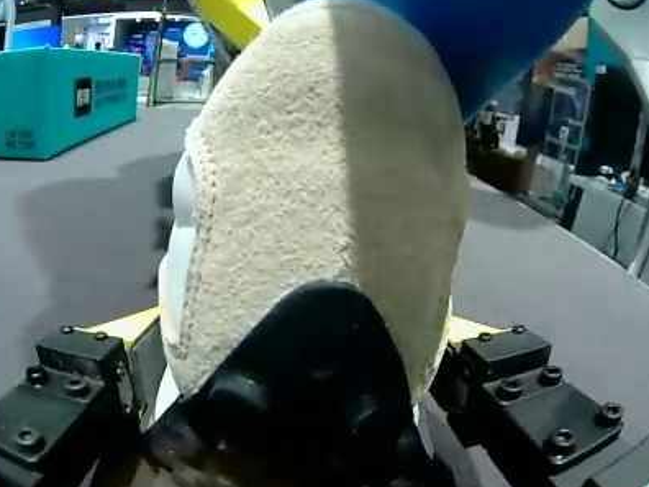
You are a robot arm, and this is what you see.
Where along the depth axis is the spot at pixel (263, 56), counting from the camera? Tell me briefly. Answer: 5.6 cm, roughly.
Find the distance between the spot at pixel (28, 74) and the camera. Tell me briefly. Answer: The spot at pixel (28, 74) sits about 25.6 cm away.
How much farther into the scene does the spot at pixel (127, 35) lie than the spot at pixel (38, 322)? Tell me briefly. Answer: Roughly 367.8 cm farther from the camera.
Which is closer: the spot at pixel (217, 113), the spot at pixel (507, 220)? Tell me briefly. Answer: The nearer one is the spot at pixel (217, 113).
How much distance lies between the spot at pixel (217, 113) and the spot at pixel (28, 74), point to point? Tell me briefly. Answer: Just about 40.8 cm.
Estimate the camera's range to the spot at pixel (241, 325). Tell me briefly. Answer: 6.2 cm.
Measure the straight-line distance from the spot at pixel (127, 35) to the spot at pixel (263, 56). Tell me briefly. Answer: They're about 556.1 cm apart.
